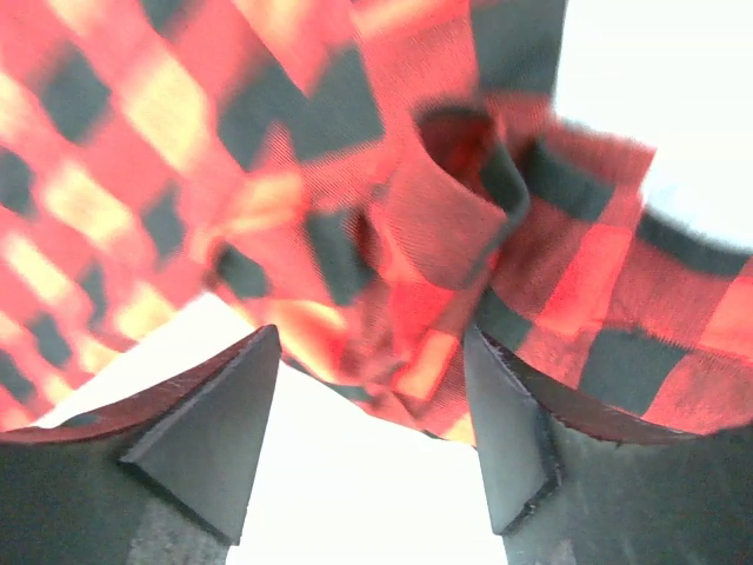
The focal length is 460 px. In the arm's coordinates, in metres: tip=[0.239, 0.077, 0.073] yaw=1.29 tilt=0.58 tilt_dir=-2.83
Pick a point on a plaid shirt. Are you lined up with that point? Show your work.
Plaid shirt: at (314, 161)
Spot straight below the gripper: (402, 297)
Offset right in the picture ≈ -0.047 m
Offset up in the picture ≈ 0.045 m
Picture right, in the arm's axes = (cos(yaw), sin(yaw)) = (cos(1.29), sin(1.29)) = (0.277, 0.961)
Picture up, in the arm's axes = (-sin(yaw), cos(yaw)) = (-0.961, 0.277)
Move = offset right × picture right + offset up × picture up = -0.047 × (0.277, 0.961) + 0.045 × (-0.961, 0.277) = (-0.056, -0.033) m
Goal = tip + move = (0.239, 0.077) + (-0.056, -0.033) = (0.183, 0.044) m
Length of the move = √((-0.056)² + (-0.033)²) = 0.065 m
Lined up (within 0.02 m)? 0.065 ≥ 0.02, so no
